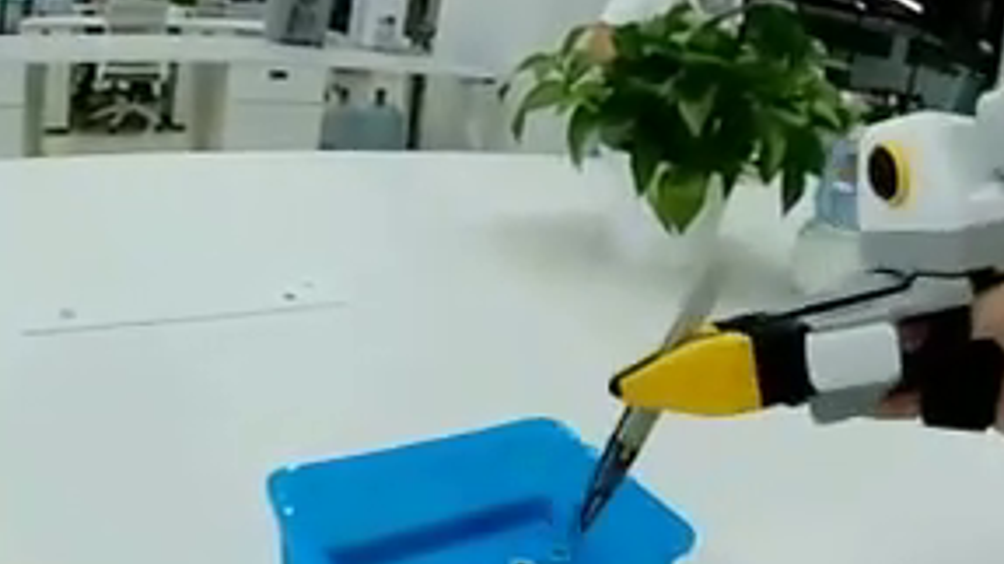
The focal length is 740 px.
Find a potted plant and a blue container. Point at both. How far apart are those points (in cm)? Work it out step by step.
Potted plant: pixel (701, 106), depth ~ 72.2 cm
Blue container: pixel (411, 537), depth ~ 35.2 cm
Gap across the image ~ 36.5 cm
Depth gap = 72.2 - 35.2 = 37.0 cm
Distance = sqrt(gap across the image**2 + depth gap**2) = sqrt(36.5**2 + 37.0**2) = 52.0 cm
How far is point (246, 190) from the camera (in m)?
0.888
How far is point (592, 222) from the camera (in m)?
1.012
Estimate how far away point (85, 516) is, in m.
0.307
